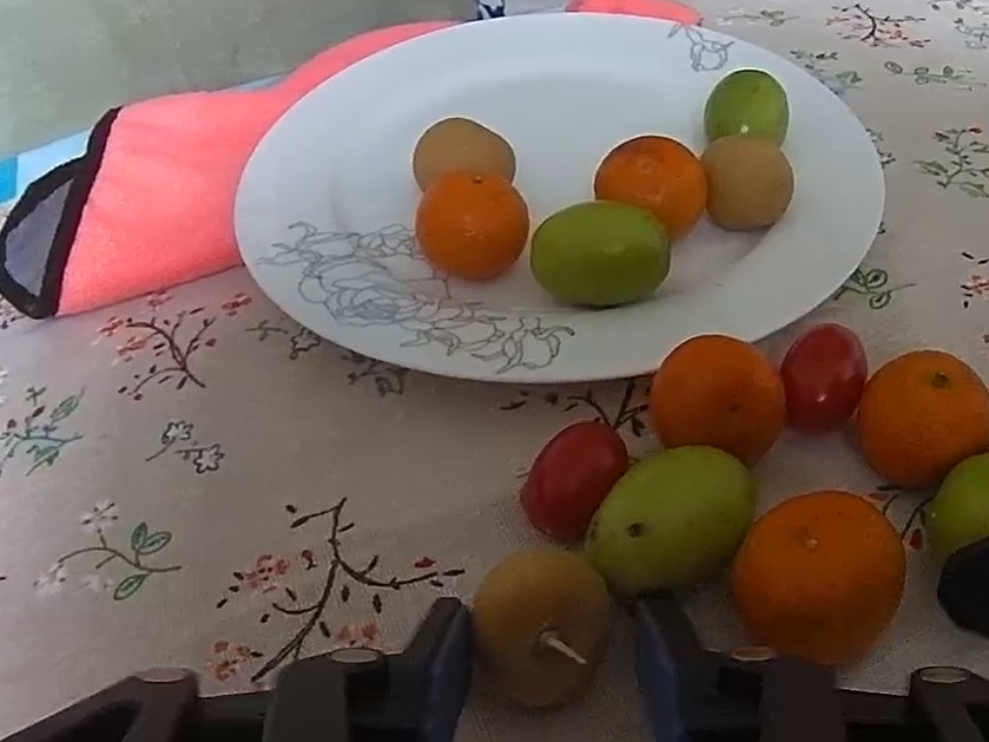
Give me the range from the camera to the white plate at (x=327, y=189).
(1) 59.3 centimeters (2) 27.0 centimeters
(2)
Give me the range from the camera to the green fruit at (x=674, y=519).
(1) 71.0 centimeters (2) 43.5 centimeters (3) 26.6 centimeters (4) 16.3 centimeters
(4)
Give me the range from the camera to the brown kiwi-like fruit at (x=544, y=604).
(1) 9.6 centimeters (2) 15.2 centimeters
(2)
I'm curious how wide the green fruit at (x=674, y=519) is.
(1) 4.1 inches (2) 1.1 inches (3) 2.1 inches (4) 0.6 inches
(2)
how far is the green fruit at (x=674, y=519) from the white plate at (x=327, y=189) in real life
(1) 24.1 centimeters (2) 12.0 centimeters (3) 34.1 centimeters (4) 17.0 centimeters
(4)
